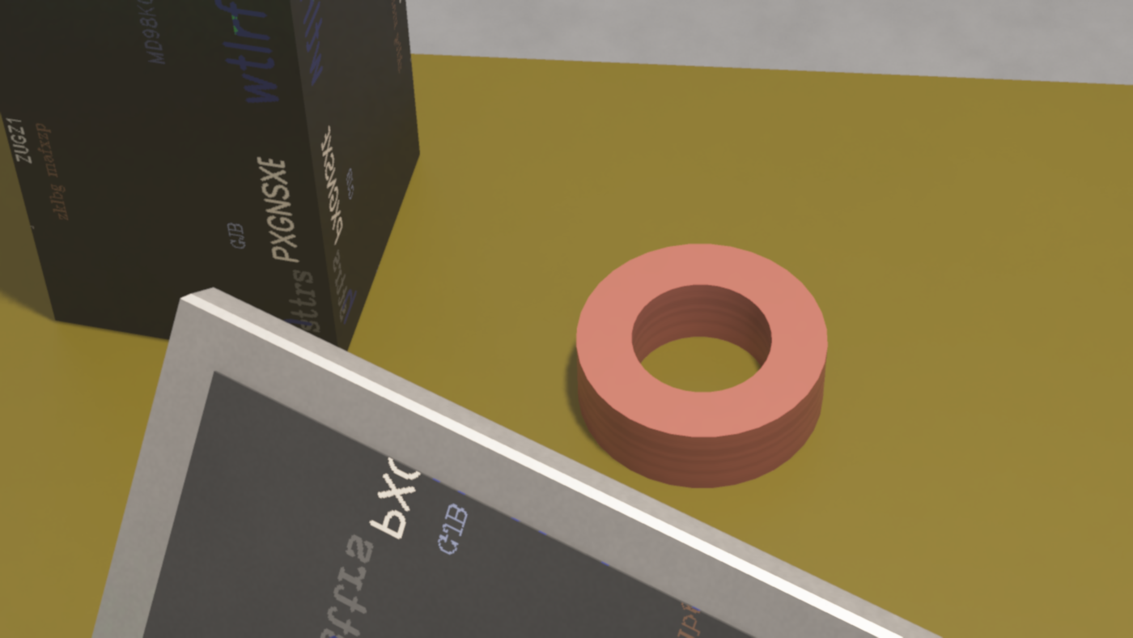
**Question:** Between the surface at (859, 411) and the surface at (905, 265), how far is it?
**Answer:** 2 inches

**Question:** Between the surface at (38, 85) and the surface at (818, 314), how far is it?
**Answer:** 7 inches

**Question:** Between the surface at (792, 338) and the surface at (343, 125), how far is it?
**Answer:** 4 inches

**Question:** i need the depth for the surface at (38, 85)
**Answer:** 22 inches

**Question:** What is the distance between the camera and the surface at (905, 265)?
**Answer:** 25 inches

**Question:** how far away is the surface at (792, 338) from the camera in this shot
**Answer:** 24 inches

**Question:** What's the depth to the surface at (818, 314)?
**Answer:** 24 inches

